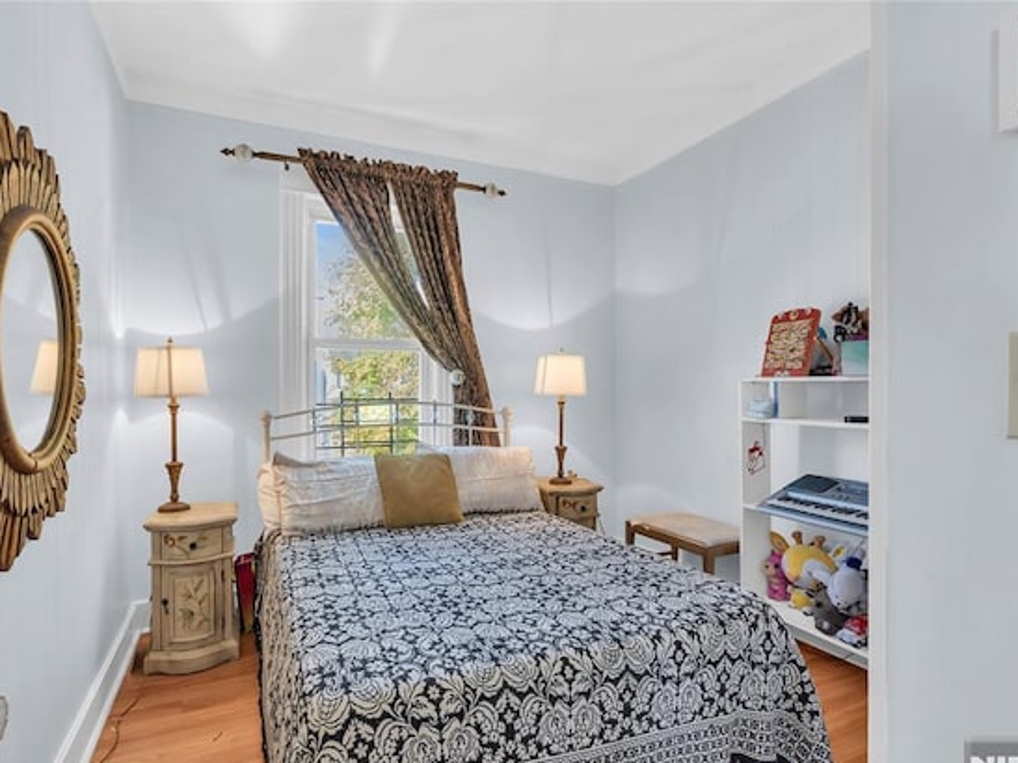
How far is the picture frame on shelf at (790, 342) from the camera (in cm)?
267.4
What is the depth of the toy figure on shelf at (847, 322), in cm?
248.0
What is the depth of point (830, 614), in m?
2.47
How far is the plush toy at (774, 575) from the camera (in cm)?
281.3
